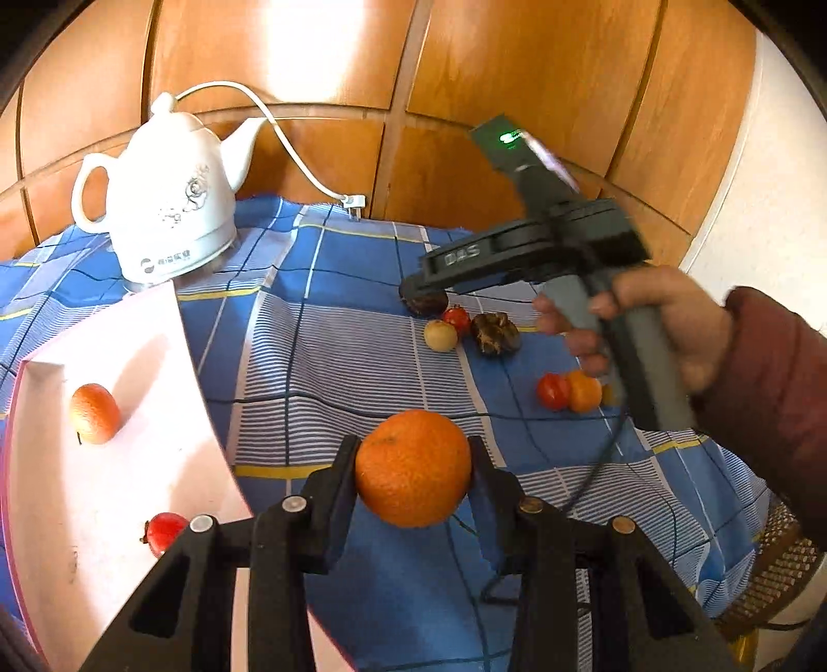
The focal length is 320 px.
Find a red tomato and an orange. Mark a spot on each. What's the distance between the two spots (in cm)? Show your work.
Red tomato: pixel (552, 388), depth ≈ 23.6 cm
Orange: pixel (414, 460), depth ≈ 9.5 cm
Offset in the image plane ≈ 11.3 cm
Depth offset = 23.6 - 9.5 = 14.1 cm
Straight-line distance = √(offset in the image plane² + depth offset²) = √(11.3² + 14.1²) = 18.1 cm
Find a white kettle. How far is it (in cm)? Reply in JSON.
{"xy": [176, 180], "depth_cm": 18.7}
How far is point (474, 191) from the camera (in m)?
0.436
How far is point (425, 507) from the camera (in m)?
0.093
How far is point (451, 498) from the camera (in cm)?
9.6
